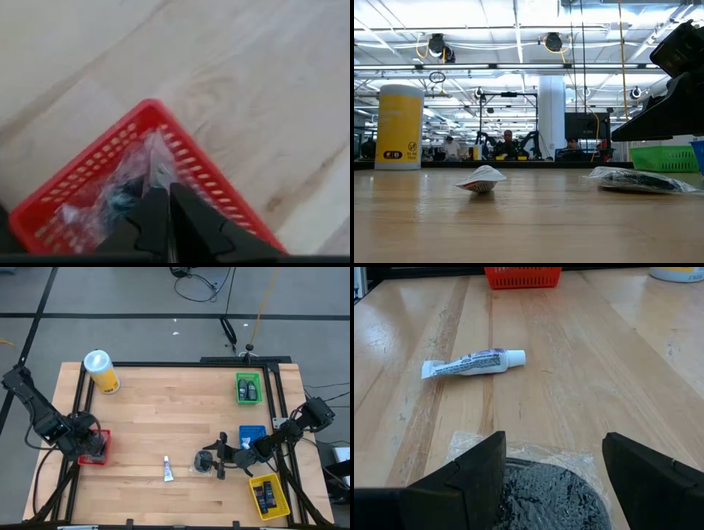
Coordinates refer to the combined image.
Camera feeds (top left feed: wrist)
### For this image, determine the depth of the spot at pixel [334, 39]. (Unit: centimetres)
26.2

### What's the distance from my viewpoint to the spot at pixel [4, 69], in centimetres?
21.2

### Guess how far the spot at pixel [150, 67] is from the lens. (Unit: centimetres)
23.3

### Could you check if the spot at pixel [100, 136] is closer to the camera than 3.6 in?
nope

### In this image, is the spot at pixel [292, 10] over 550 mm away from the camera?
nope

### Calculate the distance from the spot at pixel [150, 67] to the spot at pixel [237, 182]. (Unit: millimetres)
117

